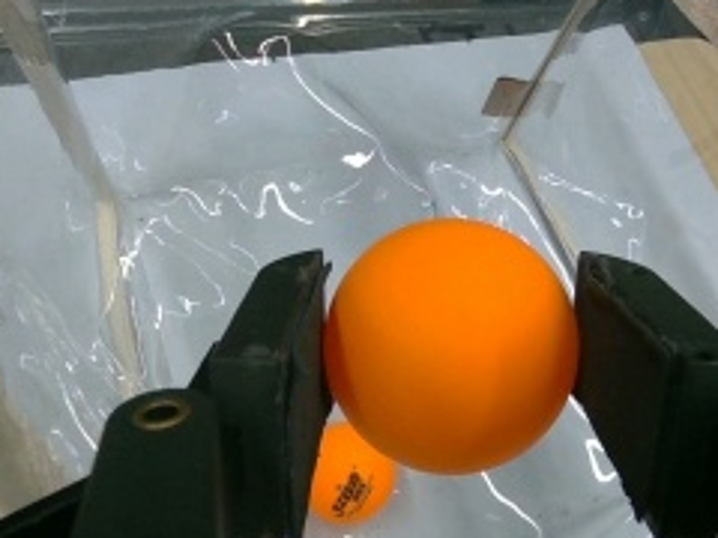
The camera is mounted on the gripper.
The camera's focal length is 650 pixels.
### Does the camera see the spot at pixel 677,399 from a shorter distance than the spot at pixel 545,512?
Yes

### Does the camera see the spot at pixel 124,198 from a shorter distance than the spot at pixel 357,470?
No

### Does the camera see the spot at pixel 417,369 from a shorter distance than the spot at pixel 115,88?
Yes

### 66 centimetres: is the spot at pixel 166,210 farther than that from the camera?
No

